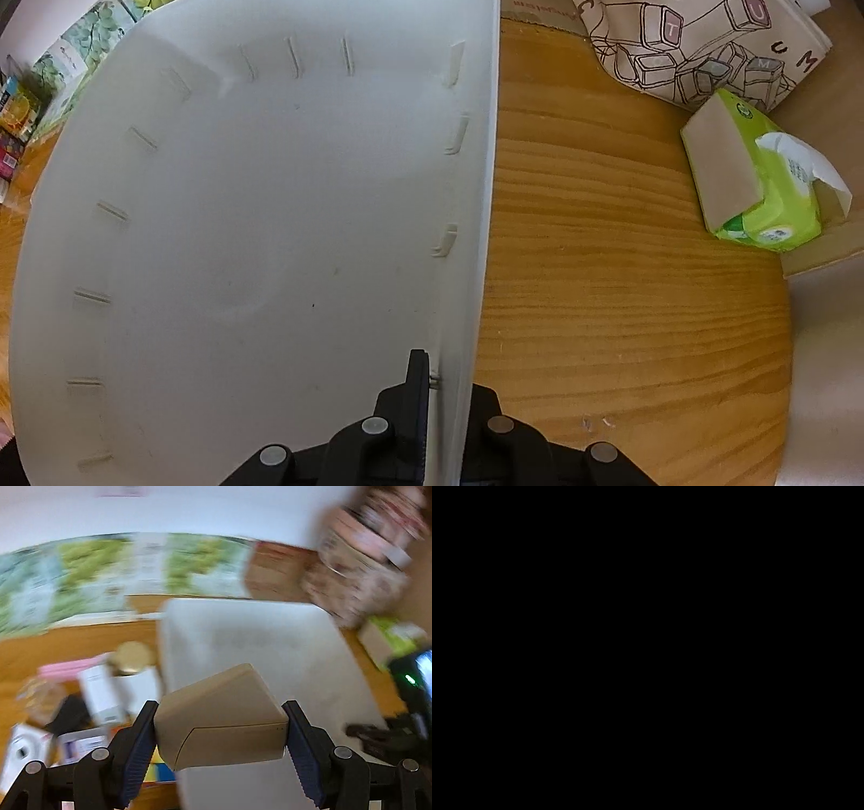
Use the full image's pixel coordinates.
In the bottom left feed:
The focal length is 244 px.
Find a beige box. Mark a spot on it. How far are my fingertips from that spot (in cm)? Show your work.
Where the fingertips would meet: pixel (219, 706), depth ≈ 13.1 cm
Beige box: pixel (219, 727), depth ≈ 9.8 cm
Forward = object depth - fingertip depth = 9.8 - 13.1 = -3.3 cm
Right of the fingertips ≈ 0.0 cm
Down from the fingertips ≈ 0.1 cm
Total distance = √(forward² + right² + down²) = √((-3.3)² + 0.0² + 0.1²) = 3.3 cm
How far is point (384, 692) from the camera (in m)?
0.395
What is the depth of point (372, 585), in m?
0.391
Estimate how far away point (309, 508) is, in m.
0.391
